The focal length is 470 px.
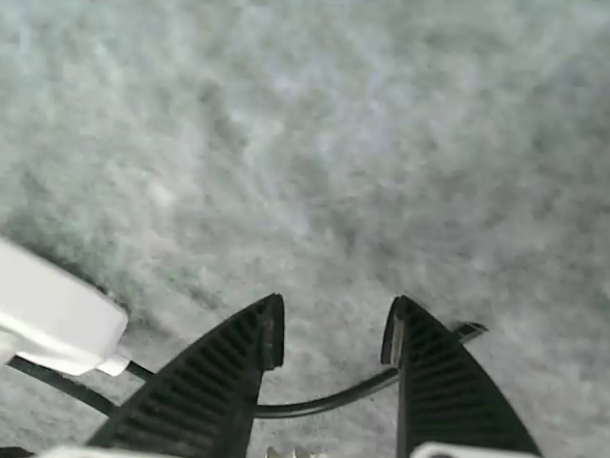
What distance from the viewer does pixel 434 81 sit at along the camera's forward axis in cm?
9.4

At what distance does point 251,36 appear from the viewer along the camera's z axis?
0.096 m

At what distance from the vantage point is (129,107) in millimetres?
110

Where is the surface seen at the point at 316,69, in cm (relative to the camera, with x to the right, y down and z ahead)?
(0.2, -3.3, 9.7)

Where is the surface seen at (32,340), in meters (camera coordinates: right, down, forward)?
(-0.079, 0.032, 0.138)

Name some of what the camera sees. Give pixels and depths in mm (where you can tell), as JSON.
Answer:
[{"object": "white block", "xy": [42, 310], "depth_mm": 135}, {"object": "black cable", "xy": [332, 403]}]

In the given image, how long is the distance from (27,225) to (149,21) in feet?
0.248

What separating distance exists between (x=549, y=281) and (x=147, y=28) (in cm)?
11.0

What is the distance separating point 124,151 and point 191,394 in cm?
6.2

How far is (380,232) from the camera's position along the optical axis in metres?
0.117

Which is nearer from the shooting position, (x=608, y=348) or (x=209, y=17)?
(x=209, y=17)

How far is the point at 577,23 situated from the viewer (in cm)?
8.4

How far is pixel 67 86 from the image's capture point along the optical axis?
110 mm

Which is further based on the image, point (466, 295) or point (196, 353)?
point (466, 295)

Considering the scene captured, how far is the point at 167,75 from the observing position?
10.4cm

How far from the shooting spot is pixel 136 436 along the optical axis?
78 millimetres

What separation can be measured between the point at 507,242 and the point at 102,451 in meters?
0.095

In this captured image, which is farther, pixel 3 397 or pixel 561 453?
pixel 3 397
